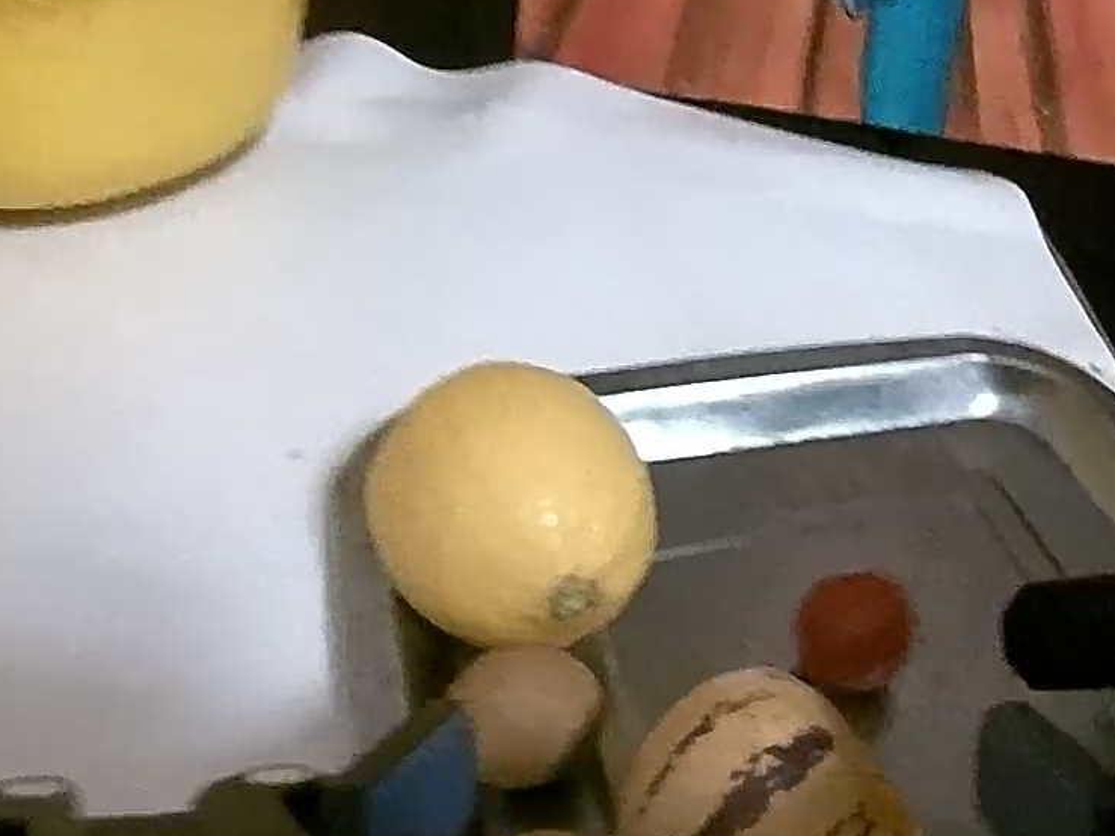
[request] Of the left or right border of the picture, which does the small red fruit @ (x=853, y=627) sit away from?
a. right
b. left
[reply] b
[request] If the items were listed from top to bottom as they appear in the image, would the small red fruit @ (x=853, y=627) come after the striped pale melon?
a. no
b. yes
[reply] a
